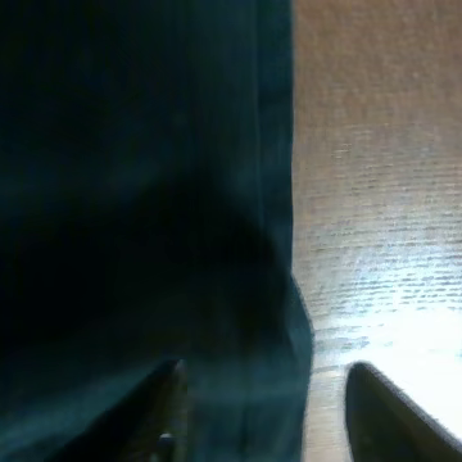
the garment at pixel (77, 123) distance (gripper tips) - 10.1 cm
